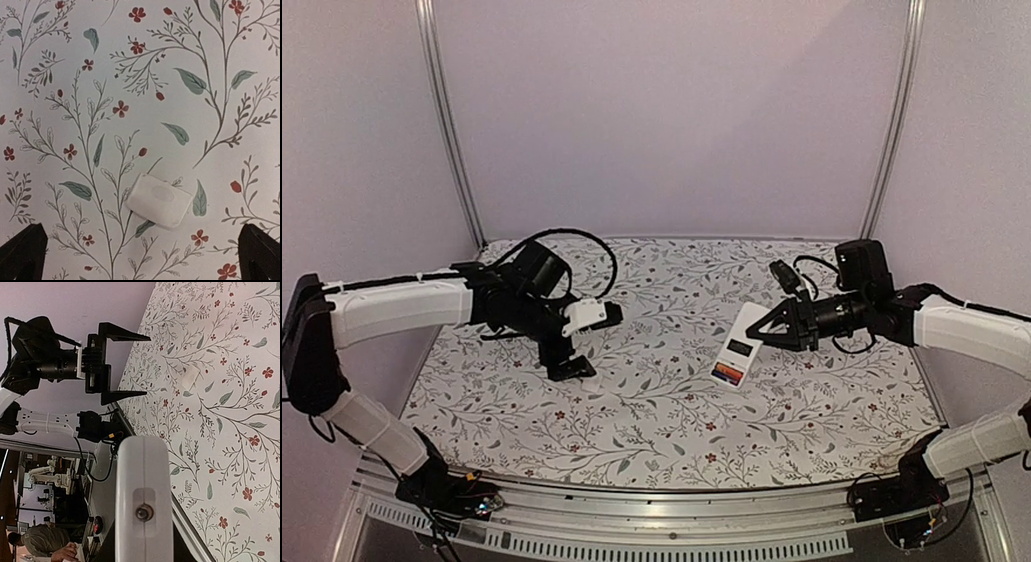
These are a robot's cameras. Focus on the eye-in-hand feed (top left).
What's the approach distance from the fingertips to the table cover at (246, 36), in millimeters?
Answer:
140 millimeters.
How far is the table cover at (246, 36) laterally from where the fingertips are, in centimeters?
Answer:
9.4 centimeters to the right.
